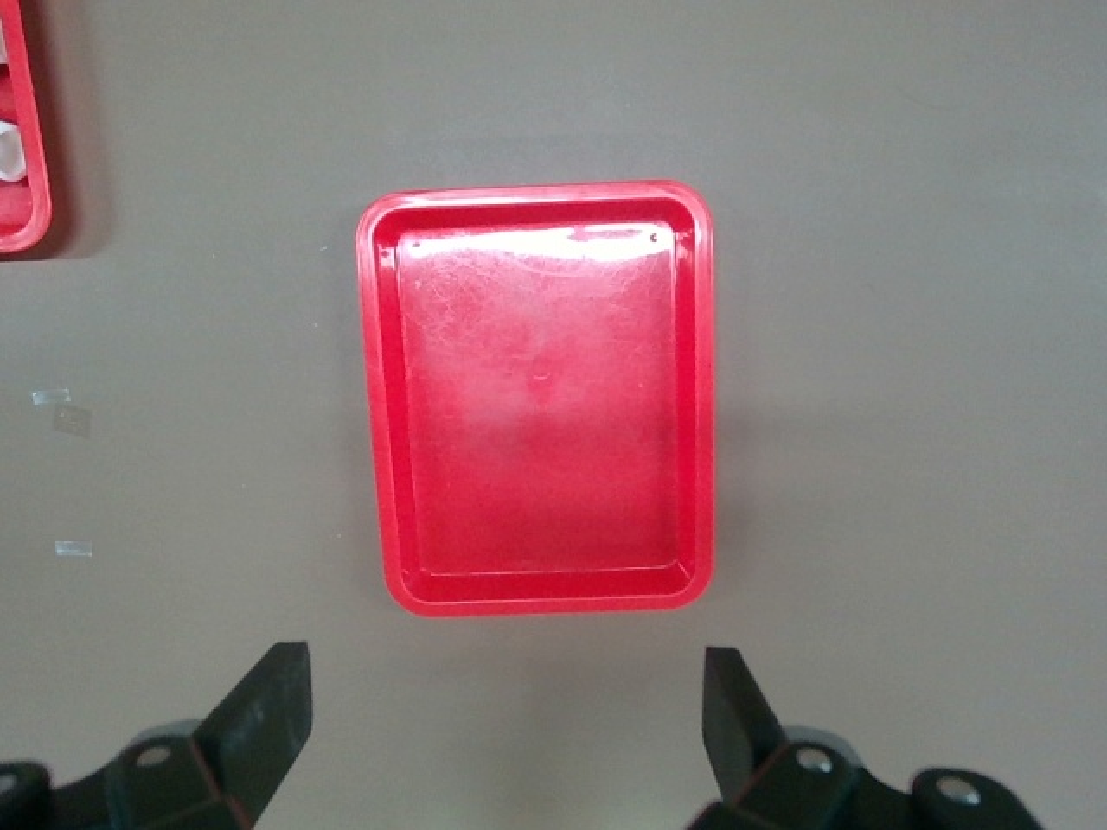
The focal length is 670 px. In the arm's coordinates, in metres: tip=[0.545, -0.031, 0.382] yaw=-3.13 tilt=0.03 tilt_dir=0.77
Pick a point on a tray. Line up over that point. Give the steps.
Tray: at (537, 396)
Going straight down, the gripper lands at: (550, 427)
Error right in the image ≈ -0.010 m
Error up in the image ≈ 0.025 m
Image right, in the arm's axes = (cos(yaw), sin(yaw)) = (cos(-3.13), sin(-3.13)) = (-1.000, -0.012)
Image up, in the arm's axes = (-sin(yaw), cos(yaw)) = (0.012, -1.000)
Move = error right × image right + error up × image up = -0.010 × (-1.000, -0.012) + 0.025 × (0.012, -1.000) = (0.010, -0.025) m
Target = tip + move = (0.545, -0.031) + (0.010, -0.025) = (0.555, -0.056) m
Length of the move = √(0.010² + (-0.025)²) = 0.027 m
Lined up before the move (within 0.02 m)? 0.027 ≥ 0.02, so no
